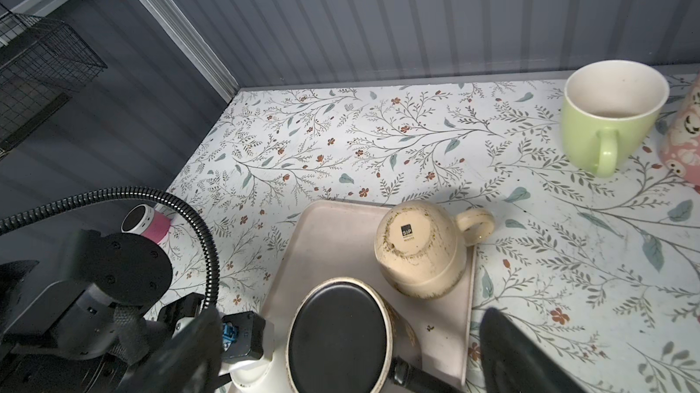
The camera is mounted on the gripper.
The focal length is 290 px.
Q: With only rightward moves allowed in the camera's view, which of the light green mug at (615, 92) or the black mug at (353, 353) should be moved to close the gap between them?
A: the black mug
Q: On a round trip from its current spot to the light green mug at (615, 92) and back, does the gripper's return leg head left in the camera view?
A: yes
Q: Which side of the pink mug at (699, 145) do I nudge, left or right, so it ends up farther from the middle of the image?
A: left
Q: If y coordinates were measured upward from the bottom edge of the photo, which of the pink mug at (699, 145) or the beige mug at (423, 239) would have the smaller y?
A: the beige mug
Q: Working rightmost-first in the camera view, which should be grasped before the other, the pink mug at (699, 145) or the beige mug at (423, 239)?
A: the pink mug
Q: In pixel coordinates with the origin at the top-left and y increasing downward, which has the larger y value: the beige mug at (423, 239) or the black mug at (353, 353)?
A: the black mug
